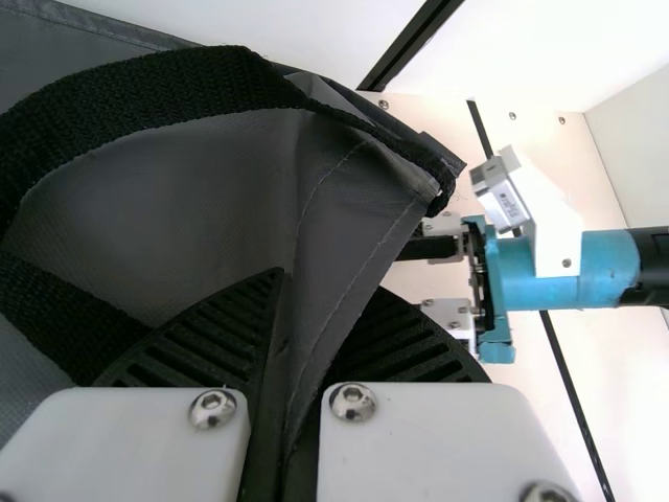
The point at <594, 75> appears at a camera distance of 24.2 inches.
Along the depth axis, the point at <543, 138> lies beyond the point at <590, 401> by 5.1 inches.
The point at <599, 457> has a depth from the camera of 19.9 inches.
